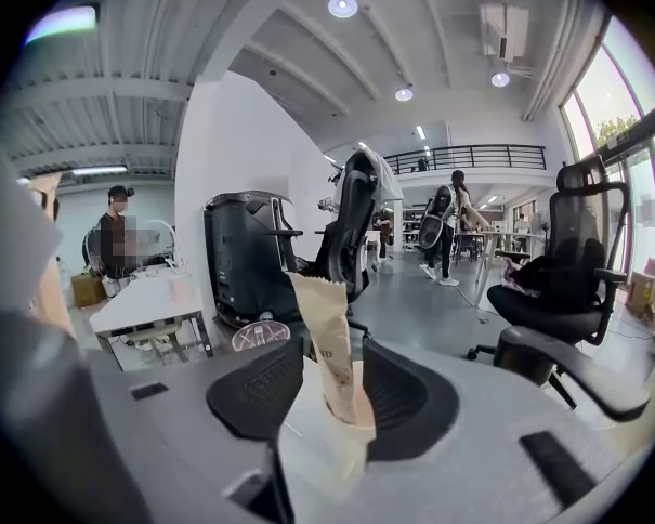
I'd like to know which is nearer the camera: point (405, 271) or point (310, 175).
Point (310, 175)
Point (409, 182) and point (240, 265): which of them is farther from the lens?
Point (409, 182)
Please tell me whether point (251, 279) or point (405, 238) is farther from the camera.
Point (405, 238)
